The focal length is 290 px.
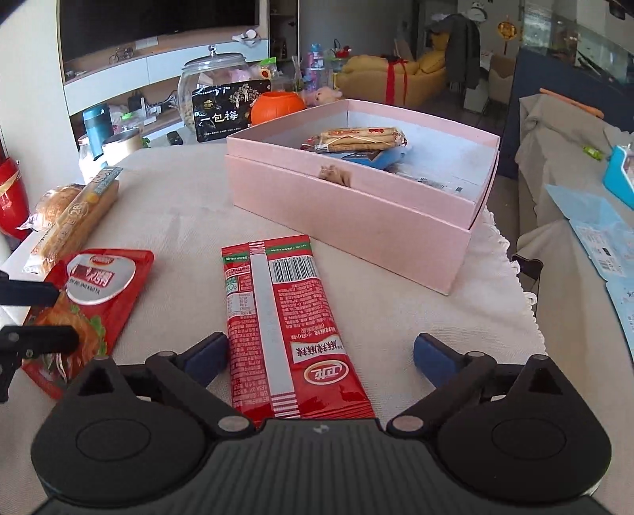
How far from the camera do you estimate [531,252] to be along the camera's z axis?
606 millimetres

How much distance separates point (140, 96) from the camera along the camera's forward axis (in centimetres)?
158.1

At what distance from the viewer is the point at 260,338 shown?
14.8cm

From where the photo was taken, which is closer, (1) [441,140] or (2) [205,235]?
(2) [205,235]

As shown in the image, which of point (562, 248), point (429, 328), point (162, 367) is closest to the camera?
point (162, 367)

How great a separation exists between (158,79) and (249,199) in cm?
198.7

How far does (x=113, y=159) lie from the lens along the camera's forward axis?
45.7 cm

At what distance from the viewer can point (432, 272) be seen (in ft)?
0.576

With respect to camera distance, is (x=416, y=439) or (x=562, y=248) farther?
(x=562, y=248)

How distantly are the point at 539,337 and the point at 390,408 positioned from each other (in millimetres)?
110

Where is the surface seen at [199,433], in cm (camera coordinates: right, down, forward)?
(-2.5, 3.4, 4.9)

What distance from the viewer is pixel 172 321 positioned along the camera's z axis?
0.164m

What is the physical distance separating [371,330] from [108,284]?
6.71 inches

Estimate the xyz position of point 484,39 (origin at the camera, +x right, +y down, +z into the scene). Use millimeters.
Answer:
(2833, -3954, 3368)

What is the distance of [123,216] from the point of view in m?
0.258

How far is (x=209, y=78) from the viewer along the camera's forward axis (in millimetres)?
748

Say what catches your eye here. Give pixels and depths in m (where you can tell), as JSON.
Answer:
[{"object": "glass jar", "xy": [210, 75]}, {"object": "blue packet", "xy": [380, 159], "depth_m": 0.258}, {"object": "orange round pot", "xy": [277, 105], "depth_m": 0.671}, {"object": "black labelled box", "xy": [228, 111], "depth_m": 0.759}, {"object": "wrapped tan biscuit bar", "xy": [359, 139], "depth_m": 0.267}]

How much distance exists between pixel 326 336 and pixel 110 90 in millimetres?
2017
